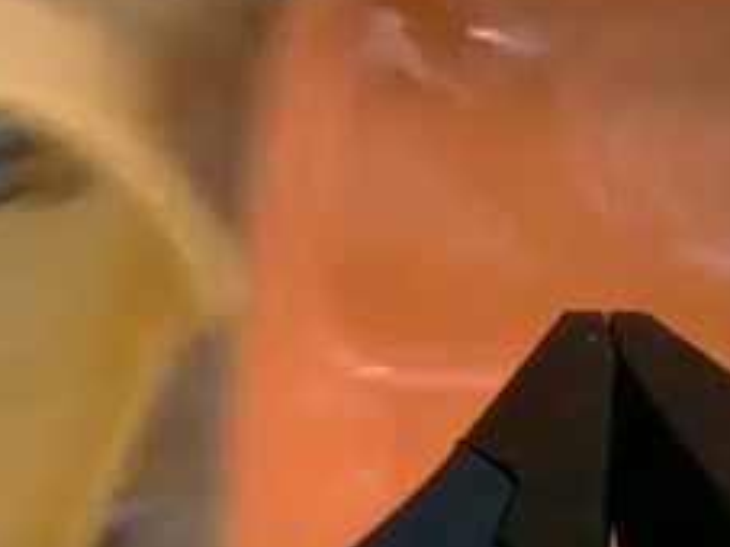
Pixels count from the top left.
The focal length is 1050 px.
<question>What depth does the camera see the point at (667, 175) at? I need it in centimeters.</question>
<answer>The z-distance from the camera to the point at (667, 175) is 23.1 centimeters.</answer>
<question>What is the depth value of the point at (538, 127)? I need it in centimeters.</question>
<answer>Measured from the camera, the point at (538, 127) is 22.2 centimeters away.</answer>
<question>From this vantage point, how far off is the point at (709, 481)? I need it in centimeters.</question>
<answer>The depth of the point at (709, 481) is 6.9 centimeters.</answer>
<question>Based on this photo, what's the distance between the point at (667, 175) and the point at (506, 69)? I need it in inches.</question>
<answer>The distance from the point at (667, 175) to the point at (506, 69) is 1.8 inches.</answer>
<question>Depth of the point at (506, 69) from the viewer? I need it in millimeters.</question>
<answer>Along the camera's viewing axis, the point at (506, 69) is 215 millimeters out.</answer>
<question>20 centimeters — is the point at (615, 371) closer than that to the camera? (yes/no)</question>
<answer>yes</answer>
